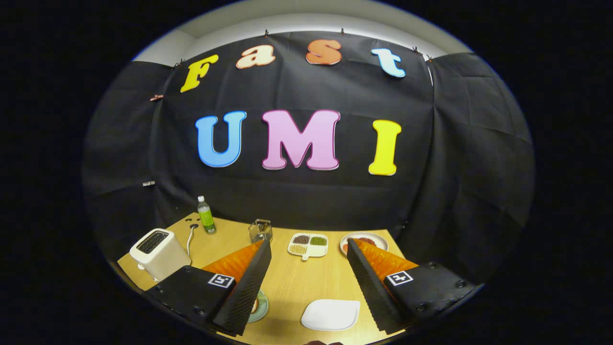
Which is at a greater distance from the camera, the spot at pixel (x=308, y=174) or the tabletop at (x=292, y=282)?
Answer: the spot at pixel (x=308, y=174)
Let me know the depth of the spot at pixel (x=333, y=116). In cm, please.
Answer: 66.4 centimeters
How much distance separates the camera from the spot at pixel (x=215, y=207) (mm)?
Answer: 791 millimeters
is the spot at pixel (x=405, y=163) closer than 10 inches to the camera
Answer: no
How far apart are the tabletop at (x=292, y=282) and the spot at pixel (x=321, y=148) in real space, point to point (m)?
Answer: 0.627 meters
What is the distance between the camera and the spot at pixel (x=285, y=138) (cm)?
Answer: 69.5 centimeters
